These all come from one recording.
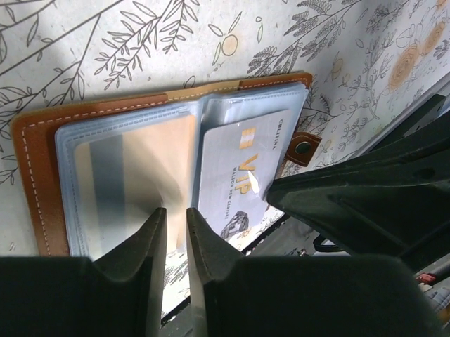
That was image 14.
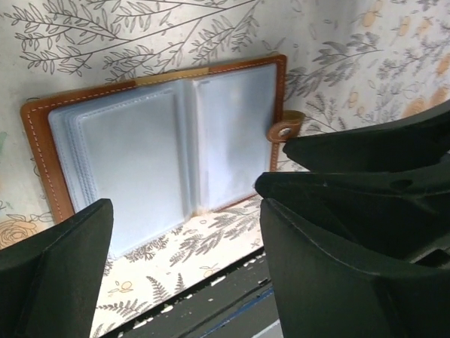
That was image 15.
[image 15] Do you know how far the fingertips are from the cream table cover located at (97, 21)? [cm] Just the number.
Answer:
9.4
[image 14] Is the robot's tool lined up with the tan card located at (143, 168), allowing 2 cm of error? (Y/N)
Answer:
N.
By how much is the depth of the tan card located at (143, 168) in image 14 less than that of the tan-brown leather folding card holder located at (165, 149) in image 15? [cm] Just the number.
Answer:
6.2
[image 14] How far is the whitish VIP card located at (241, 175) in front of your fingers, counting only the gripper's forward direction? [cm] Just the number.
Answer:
2.5
